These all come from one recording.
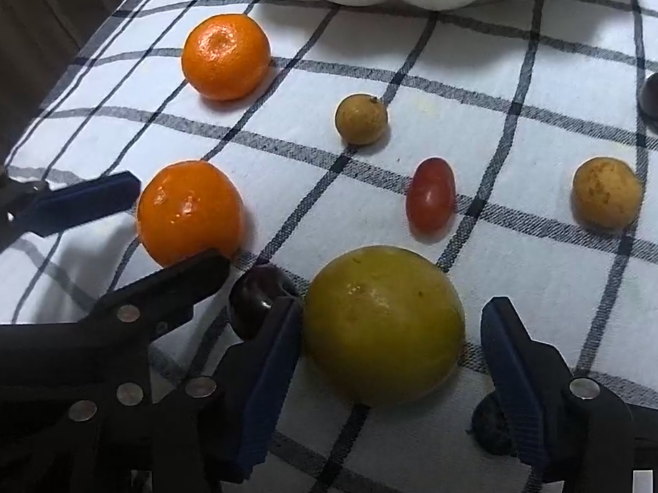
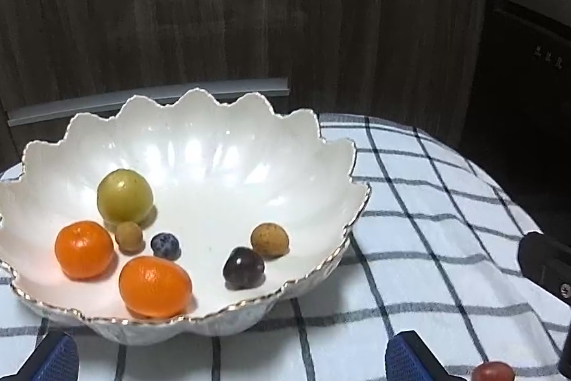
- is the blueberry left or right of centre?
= left
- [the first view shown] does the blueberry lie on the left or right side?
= right
